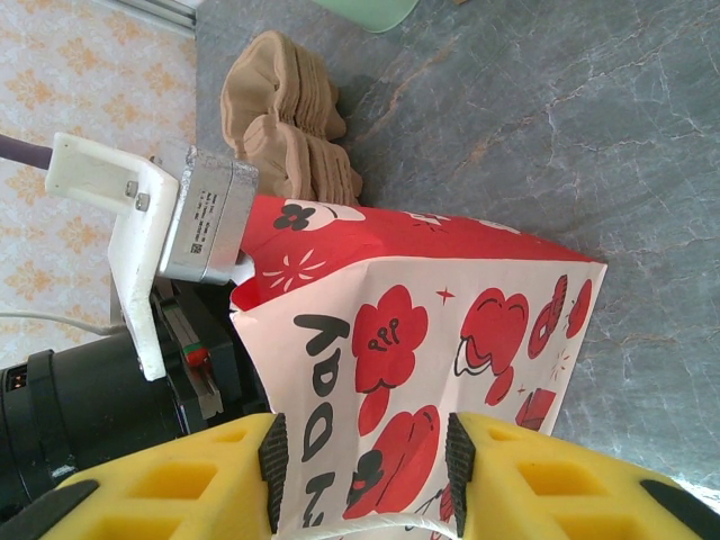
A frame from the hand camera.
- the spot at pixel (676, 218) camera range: 26.3 centimetres.
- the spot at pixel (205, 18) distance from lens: 72.1 centimetres.
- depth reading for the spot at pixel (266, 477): 7.8 centimetres.
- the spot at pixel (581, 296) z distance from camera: 27.4 centimetres.
